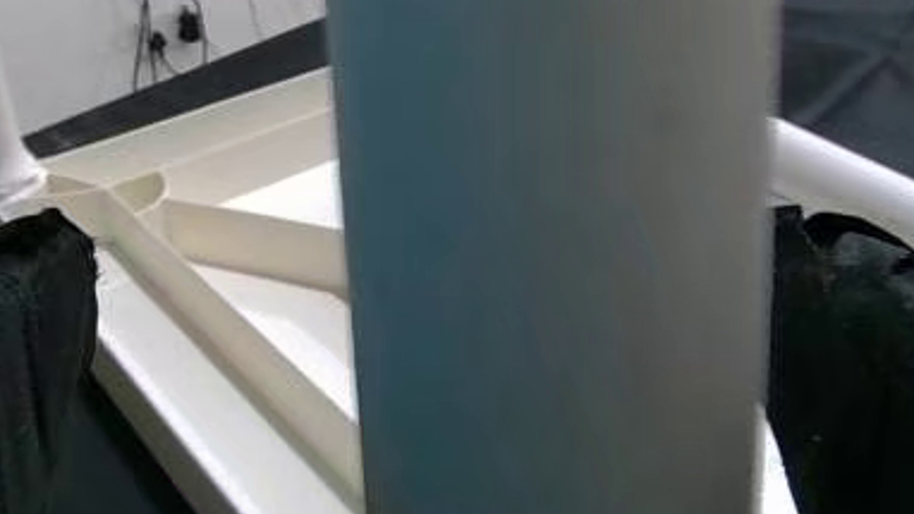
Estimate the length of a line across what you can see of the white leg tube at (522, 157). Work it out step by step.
Actual size ≈ 3.2 cm
Edges: (343, 157), (766, 157)
Apparent size = 766 − 343 = 423 px
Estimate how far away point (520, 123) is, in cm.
7.1
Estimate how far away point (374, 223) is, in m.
0.08
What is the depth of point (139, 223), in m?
0.41
